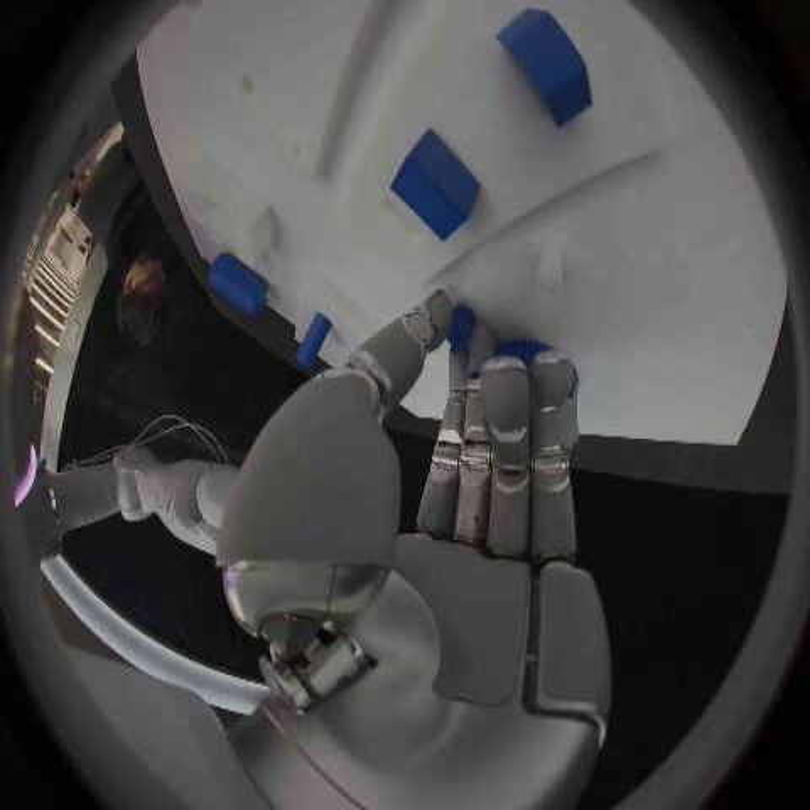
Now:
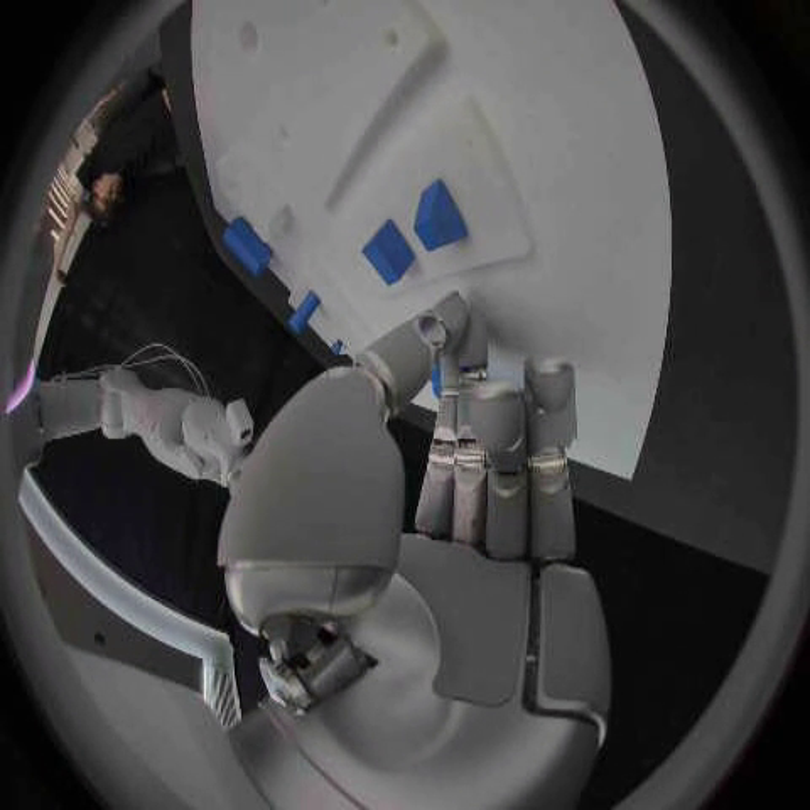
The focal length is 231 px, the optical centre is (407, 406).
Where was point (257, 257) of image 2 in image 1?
[250, 293]
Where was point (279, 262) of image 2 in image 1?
[276, 294]
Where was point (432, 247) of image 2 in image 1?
[549, 116]
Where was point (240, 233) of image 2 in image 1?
[228, 271]
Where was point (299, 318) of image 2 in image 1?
[308, 351]
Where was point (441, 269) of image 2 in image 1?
[520, 203]
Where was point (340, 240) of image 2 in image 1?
[345, 223]
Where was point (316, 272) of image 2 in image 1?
[320, 286]
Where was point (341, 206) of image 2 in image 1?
[341, 166]
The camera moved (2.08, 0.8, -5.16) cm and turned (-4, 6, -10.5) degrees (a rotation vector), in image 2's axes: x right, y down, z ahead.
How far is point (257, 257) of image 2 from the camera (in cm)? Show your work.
Same point in image 1: (250, 293)
Lens distortion: too large to triangulate
Depth ≈ 21.1 cm
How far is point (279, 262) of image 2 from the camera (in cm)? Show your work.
Same point in image 1: (276, 294)
Lens distortion: too large to triangulate
Depth ≈ 24.0 cm
